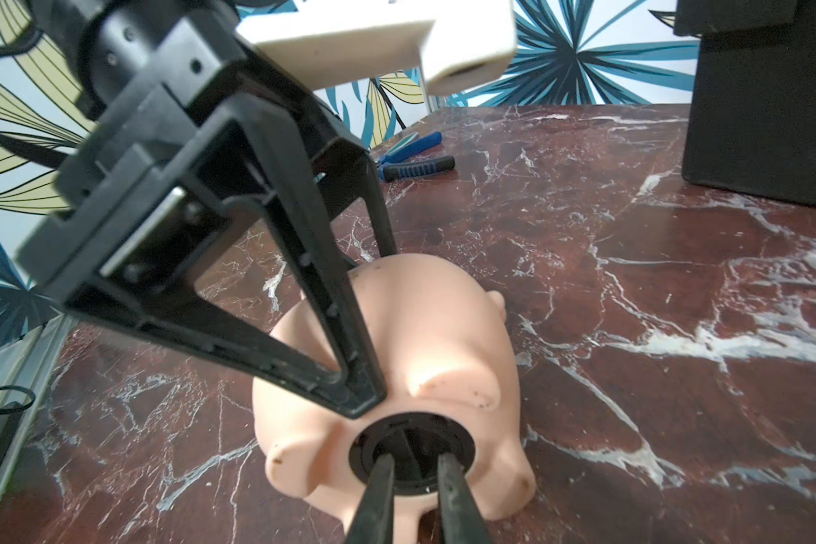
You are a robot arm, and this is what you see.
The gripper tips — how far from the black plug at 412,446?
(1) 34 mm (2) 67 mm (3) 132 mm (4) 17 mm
(4)
